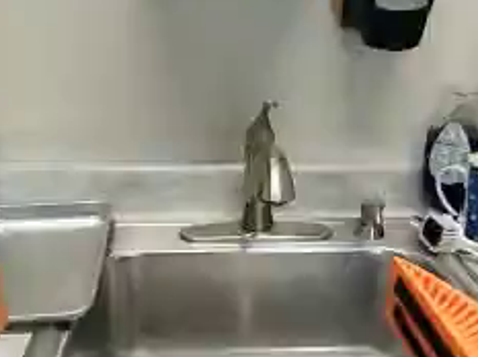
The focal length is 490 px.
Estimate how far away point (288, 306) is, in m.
0.823
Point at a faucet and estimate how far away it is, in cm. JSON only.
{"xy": [269, 183], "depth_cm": 60.1}
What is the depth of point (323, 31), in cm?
83.0
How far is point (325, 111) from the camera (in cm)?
88.3
